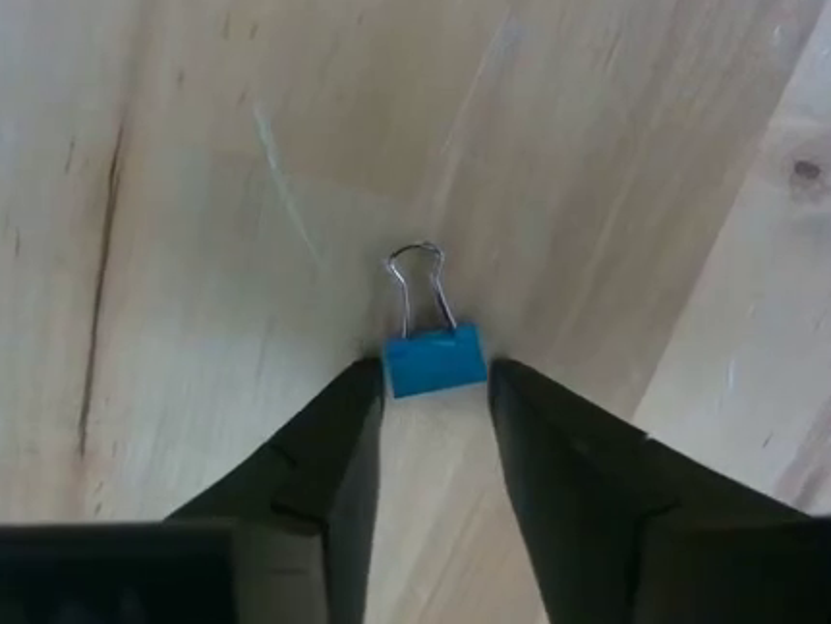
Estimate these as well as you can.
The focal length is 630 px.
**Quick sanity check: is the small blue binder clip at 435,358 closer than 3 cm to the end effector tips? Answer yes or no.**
Yes.

